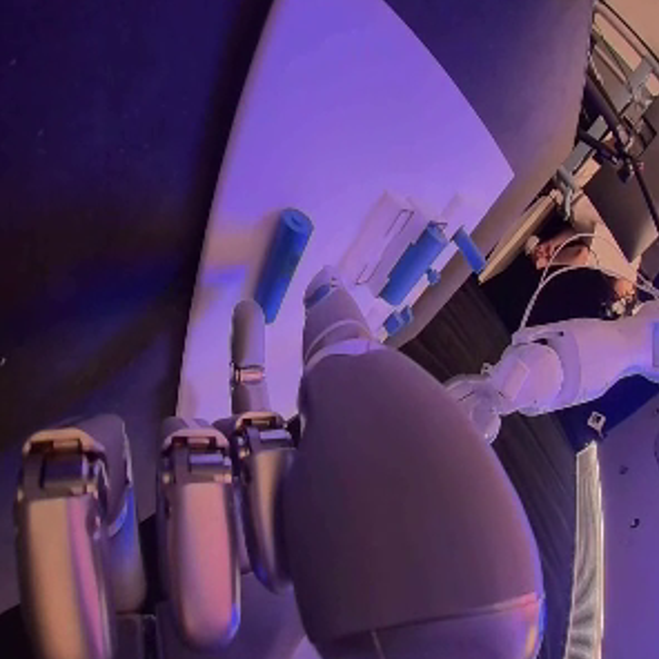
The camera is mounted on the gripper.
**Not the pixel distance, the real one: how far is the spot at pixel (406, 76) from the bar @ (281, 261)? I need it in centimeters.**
8.6cm

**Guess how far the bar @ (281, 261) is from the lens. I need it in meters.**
0.127m

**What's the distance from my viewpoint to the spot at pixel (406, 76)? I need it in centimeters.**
11.6cm

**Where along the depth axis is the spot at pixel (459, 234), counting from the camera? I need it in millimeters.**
301mm

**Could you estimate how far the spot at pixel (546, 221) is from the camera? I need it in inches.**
60.7in

